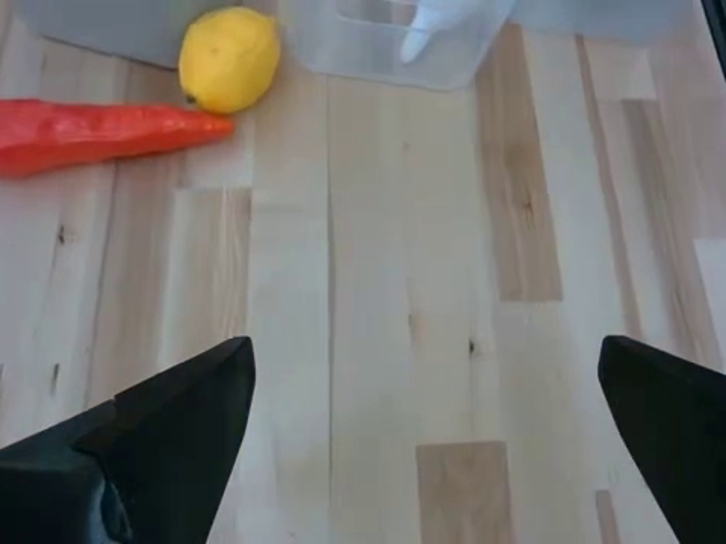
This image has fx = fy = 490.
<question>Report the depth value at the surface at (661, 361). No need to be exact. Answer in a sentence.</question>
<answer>The distance between the camera and the surface at (661, 361) comes out to 87 mm.</answer>
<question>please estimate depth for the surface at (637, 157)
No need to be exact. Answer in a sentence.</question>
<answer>The surface at (637, 157) is at a depth of 305 mm.</answer>
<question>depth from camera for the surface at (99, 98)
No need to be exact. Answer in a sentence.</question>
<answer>From the lens, the surface at (99, 98) is about 303 mm away.</answer>
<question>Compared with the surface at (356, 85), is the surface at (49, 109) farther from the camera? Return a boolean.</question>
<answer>False</answer>
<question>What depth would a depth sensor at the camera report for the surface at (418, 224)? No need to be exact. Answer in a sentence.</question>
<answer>The distance from the camera to the surface at (418, 224) is 285 mm.</answer>
